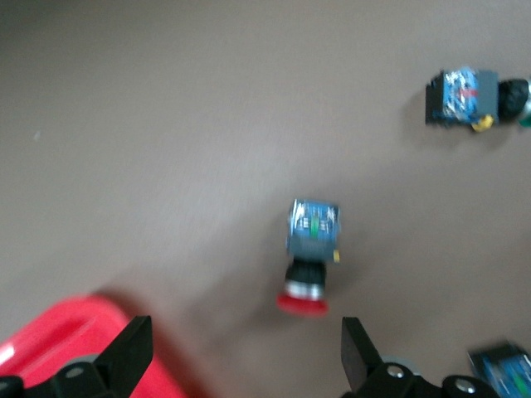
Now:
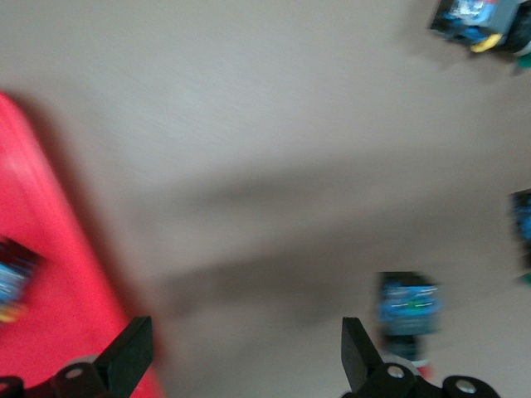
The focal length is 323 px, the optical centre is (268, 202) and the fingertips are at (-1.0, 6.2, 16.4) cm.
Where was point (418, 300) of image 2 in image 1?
[519, 378]
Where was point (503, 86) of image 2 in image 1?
[513, 146]
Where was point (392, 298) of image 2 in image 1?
[494, 378]
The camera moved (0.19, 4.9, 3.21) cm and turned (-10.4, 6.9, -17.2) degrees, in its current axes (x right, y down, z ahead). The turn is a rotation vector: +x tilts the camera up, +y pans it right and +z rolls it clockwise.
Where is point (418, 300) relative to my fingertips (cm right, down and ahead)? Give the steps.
Match in image 1: (519, 378)
Lens distortion: small
With the camera's turn undone = (519, 378) rotated by (10.4, -6.9, 17.2) degrees = (400, 349)
Disparity in y = 349 − 300 = 49 px
Pixels from centre = 349 − 202 = 147 px
Depth = (focal length × move down − pixels from centre × move ahead) ÷ disparity = (323 × 4.9 − 147 × 3.21) ÷ 49 = (1582.7 − 471.87) ÷ 49 = 1110.83 ÷ 49 = 22.7 cm
Right of the camera ≈ 10.7 cm
Down from the camera ≈ 7.0 cm
Offset = (right, down, depth) − fingertips = (10.7, 7.0, 22.7) − (-1.0, 6.2, 16.4) = (11.7, 0.8, 6.3) cm
Between the fingers? no
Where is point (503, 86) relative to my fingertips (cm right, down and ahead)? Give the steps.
Match in image 1: (513, 146)
Lens distortion: small
With the camera's turn undone = (513, 146) rotated by (10.4, -6.9, 17.2) degrees = (476, 158)
Disparity in y = 158 − 86 = 72 px
Pixels from centre = 158 − 202 = -44 px
Depth = (focal length × move down − pixels from centre × move ahead) ÷ disparity = (323 × 4.9 − (-44) × 3.21) ÷ 72 = (1582.7 − (-141.24)) ÷ 72 = 1723.94 ÷ 72 = 23.9 cm
Right of the camera ≈ 17.6 cm
Down from the camera ≈ -8.7 cm
Offset = (right, down, depth) − fingertips = (17.6, -8.7, 23.9) − (-1.0, 6.2, 16.4) = (18.6, -14.9, 7.5) cm
Between the fingers? no
